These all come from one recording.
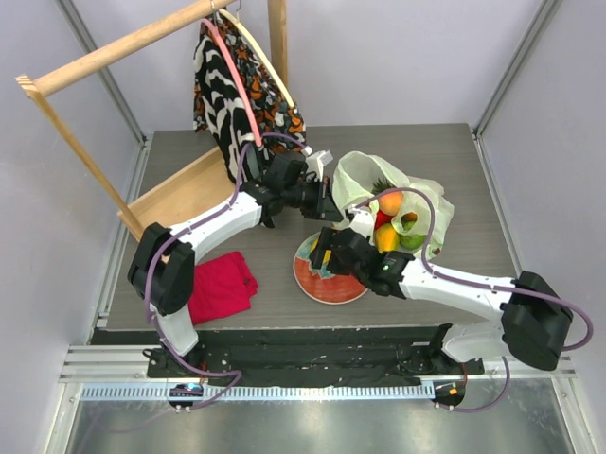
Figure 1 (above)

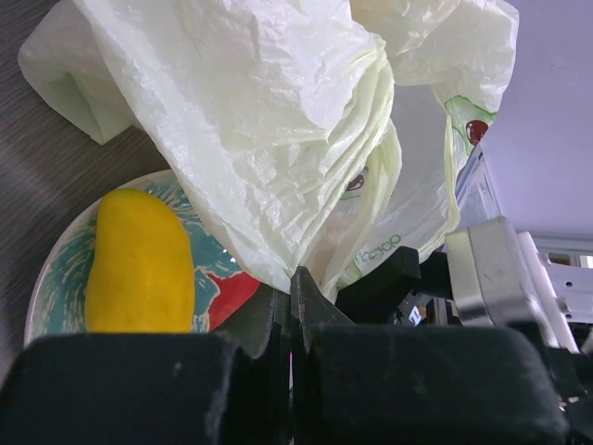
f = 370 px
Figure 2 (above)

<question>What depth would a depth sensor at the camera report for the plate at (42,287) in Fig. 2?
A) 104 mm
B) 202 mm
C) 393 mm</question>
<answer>B)</answer>
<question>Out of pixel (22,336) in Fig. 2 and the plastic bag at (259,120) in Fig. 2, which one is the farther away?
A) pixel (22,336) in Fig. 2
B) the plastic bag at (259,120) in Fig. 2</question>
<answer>A)</answer>
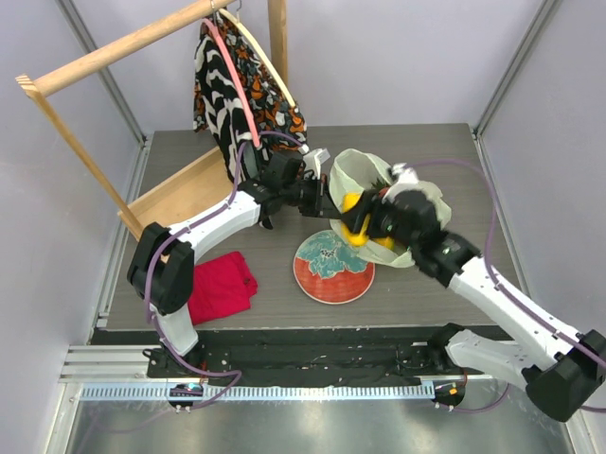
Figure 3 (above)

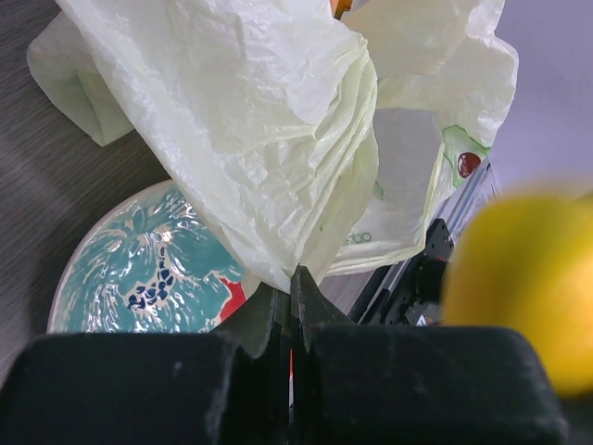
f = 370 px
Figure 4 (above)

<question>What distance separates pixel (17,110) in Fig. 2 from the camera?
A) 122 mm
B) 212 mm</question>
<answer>B)</answer>
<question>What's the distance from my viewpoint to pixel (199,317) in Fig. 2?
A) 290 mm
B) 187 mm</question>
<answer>A)</answer>
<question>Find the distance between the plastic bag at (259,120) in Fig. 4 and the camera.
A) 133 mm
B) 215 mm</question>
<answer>A)</answer>
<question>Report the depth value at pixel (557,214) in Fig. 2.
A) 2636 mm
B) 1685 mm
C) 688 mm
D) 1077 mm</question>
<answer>C)</answer>
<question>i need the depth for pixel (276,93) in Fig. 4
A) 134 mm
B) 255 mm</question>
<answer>A)</answer>
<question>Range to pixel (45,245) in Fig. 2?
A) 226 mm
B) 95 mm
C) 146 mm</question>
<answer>A)</answer>
